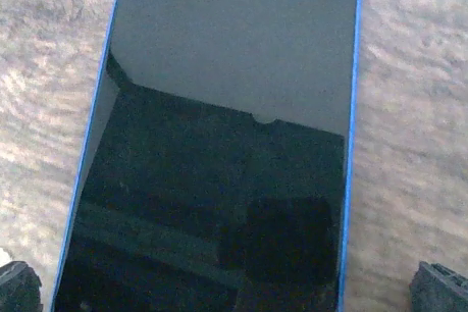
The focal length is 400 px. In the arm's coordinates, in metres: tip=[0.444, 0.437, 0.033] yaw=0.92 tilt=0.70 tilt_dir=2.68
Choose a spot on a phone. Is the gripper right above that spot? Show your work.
Phone: pixel (201, 279)
Going straight down, the gripper lands at: (225, 287)
Error right in the image ~ -0.006 m
Error up in the image ~ 0.002 m
Image right, in the arm's axes = (cos(yaw), sin(yaw)) = (cos(0.92), sin(0.92)) = (0.606, 0.796)
Image up, in the arm's axes = (-sin(yaw), cos(yaw)) = (-0.796, 0.606)
Move = error right * image right + error up * image up = -0.006 * (0.606, 0.796) + 0.002 * (-0.796, 0.606) = (-0.005, -0.004) m
New position = tip + move = (0.444, 0.437) + (-0.005, -0.004) = (0.439, 0.433) m
Length of the move = sqrt((-0.005)**2 + (-0.004)**2) = 0.006 m
Lined up (within 0.02 m)? 0.006 < 0.02, so yes
